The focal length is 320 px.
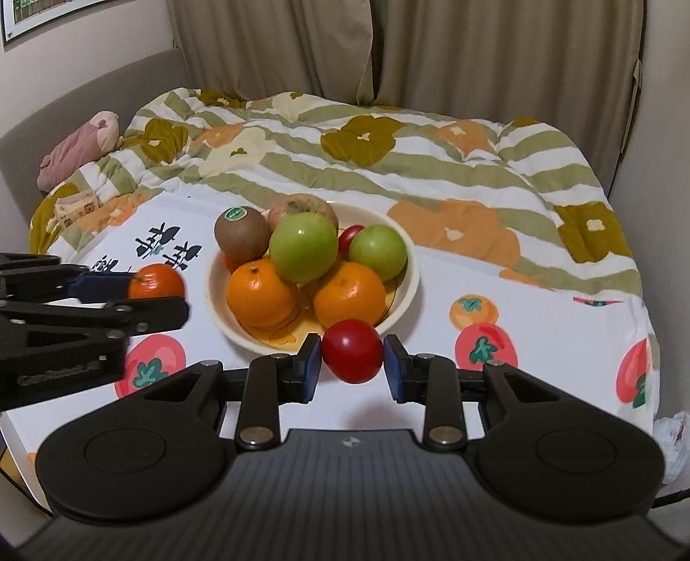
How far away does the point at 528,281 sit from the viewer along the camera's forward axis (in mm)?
328

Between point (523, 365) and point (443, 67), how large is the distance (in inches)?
46.80

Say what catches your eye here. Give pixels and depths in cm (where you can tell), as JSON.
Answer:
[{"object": "red tomato", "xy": [352, 351], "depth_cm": 13.4}, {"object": "cloth", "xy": [538, 311], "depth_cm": 27.8}, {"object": "pink soft toy", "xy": [77, 146]}, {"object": "pale apple", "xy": [301, 207]}, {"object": "striped floral quilt", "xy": [388, 143], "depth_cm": 85.0}, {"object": "kiwi", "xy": [242, 233], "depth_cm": 26.5}]

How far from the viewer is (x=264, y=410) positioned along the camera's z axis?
0.068 meters

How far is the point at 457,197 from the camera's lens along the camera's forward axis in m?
0.704

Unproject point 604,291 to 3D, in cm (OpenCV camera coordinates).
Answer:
(46.5, 4.5, 44.7)

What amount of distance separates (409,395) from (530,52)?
1294 mm

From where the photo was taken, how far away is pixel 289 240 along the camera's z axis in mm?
241

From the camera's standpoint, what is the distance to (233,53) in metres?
1.279

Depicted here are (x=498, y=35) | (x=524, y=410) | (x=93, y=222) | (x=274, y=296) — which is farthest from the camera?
(x=498, y=35)

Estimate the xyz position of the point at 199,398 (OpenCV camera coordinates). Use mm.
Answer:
(-37, 33, 69)

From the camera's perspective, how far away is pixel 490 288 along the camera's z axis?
0.305 metres

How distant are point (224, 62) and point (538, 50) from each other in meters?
1.453

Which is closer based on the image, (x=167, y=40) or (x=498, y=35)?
(x=498, y=35)

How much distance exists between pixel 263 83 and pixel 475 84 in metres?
1.001

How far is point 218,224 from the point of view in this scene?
0.276 meters

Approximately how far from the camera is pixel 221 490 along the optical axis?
0.041m

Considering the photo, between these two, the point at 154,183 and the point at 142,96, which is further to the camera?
the point at 142,96
